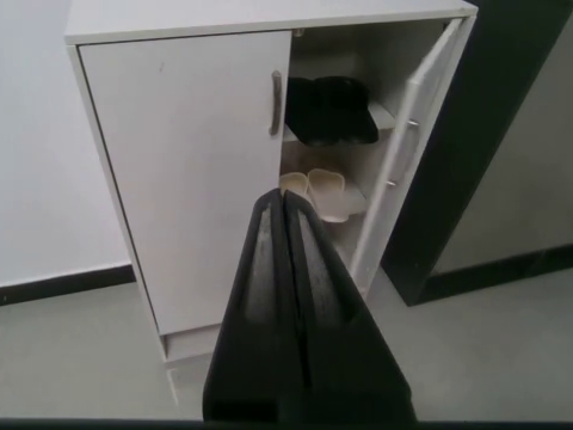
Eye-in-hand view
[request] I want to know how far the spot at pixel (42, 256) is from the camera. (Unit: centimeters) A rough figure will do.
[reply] Maybe 101 cm.
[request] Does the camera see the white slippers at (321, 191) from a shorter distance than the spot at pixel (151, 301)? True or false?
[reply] false
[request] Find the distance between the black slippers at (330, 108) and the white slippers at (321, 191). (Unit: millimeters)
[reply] Around 239 mm, point to point.
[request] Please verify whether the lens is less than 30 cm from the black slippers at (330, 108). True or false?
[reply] false
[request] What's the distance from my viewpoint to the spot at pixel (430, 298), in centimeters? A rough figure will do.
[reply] 124 cm.
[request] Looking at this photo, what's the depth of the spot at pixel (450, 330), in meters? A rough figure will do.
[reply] It's 1.22 m away.
